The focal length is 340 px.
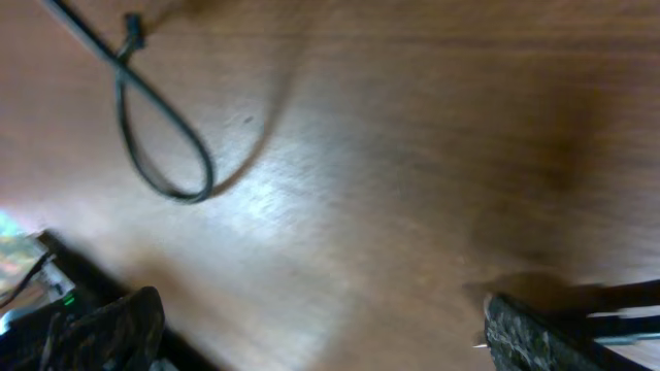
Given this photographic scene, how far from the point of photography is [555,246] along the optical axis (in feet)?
0.33

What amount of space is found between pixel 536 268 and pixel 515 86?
2.25 inches

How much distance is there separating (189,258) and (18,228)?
616mm

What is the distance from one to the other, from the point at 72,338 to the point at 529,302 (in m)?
0.12

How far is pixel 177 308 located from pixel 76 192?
0.19 m

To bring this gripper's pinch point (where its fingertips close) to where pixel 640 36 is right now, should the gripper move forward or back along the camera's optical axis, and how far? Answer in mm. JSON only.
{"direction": "back", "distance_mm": 17}

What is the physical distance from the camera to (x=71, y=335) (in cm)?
6.6

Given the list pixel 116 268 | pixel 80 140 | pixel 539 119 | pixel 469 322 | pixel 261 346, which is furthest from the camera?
pixel 116 268

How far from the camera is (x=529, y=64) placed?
3.60 inches

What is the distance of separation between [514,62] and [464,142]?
0.03m

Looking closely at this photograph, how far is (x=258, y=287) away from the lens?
20.1 centimetres

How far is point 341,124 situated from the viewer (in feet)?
0.44

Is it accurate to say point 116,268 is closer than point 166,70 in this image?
No

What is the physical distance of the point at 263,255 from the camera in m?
0.19

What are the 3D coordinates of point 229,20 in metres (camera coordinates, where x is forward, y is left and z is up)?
(0.153, 0.045, 0.076)

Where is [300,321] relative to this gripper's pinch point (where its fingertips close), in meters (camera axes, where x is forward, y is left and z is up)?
(0.092, 0.015, -0.042)

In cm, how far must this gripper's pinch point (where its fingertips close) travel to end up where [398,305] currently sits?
5.9

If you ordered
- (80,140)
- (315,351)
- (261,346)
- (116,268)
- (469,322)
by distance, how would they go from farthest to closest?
(116,268) → (80,140) → (261,346) → (315,351) → (469,322)

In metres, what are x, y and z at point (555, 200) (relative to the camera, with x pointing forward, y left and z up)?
(0.097, -0.067, -0.005)

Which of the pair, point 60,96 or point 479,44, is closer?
point 479,44

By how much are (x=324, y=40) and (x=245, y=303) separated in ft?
0.55

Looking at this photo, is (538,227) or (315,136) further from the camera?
(315,136)

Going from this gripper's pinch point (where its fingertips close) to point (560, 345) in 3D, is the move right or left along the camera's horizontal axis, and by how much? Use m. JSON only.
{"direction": "right", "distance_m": 0.048}

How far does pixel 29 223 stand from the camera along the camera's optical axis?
0.55m

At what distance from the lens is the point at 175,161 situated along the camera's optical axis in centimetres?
21.6

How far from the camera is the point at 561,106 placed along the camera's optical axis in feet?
0.29

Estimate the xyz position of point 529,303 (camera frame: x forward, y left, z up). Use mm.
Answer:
(109, -67, -39)
